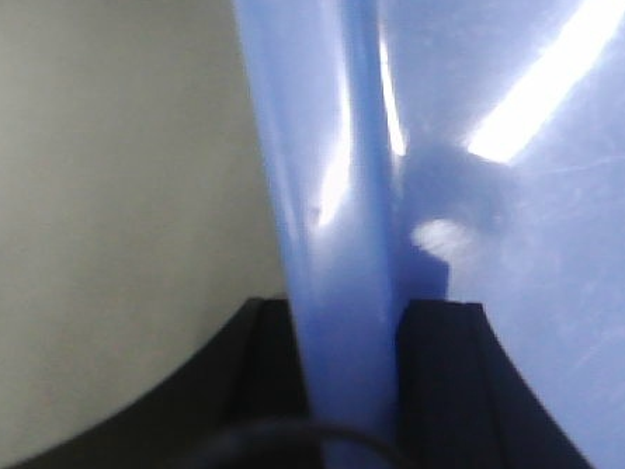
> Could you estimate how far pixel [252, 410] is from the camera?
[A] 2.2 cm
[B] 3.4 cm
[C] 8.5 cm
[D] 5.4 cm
C
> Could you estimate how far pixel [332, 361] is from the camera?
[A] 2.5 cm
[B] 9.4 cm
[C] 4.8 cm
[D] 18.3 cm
B
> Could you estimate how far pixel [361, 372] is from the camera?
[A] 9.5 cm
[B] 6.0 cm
A
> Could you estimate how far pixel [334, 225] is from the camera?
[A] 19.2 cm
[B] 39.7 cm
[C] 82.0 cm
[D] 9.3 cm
D
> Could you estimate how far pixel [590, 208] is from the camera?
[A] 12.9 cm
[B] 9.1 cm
A
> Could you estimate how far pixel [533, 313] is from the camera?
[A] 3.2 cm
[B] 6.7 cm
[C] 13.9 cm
C
